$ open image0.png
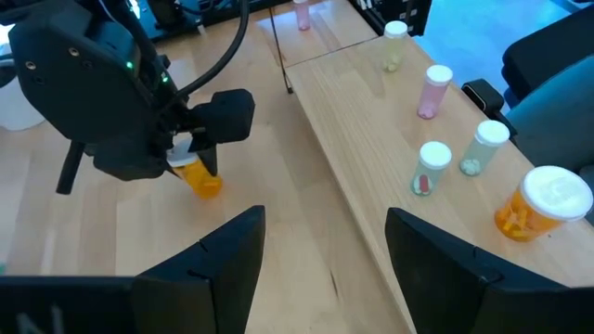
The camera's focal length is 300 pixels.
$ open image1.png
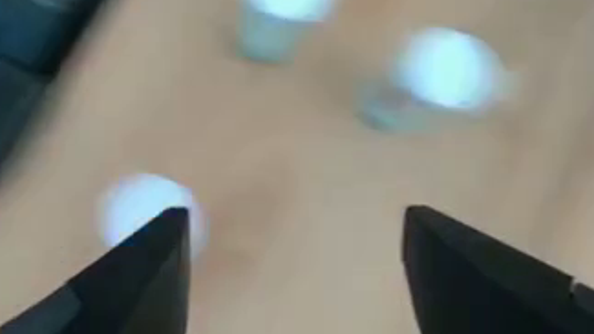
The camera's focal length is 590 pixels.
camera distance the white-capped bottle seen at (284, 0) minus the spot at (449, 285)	94mm.
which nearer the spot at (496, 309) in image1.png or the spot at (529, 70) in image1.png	The spot at (496, 309) in image1.png.
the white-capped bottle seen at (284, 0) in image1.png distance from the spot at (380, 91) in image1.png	73mm.
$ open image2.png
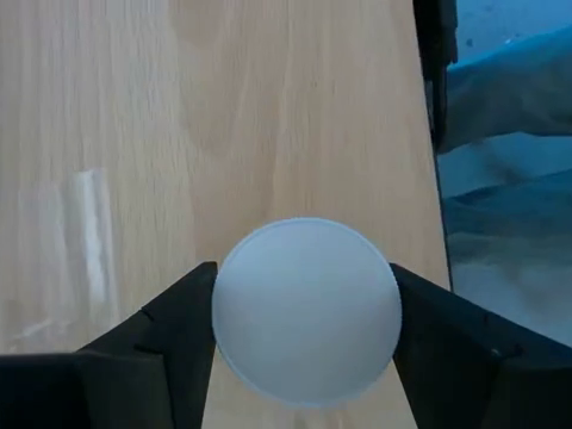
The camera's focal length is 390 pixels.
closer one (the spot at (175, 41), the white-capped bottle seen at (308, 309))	The white-capped bottle seen at (308, 309).
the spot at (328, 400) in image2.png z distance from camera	91mm.
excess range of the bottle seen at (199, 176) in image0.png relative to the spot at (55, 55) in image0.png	191mm.
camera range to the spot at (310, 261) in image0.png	335mm.
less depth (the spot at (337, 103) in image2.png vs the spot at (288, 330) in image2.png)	The spot at (288, 330) in image2.png.
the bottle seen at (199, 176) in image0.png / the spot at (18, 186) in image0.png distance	320mm.
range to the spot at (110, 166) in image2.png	160mm.
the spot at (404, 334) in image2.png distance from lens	91mm.
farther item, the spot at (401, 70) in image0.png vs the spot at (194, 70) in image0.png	The spot at (194, 70) in image0.png.
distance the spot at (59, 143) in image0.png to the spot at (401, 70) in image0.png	547mm.
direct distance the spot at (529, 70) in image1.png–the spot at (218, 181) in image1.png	147mm.
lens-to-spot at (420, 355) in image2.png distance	83mm.
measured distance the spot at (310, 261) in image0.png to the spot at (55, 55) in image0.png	280mm.
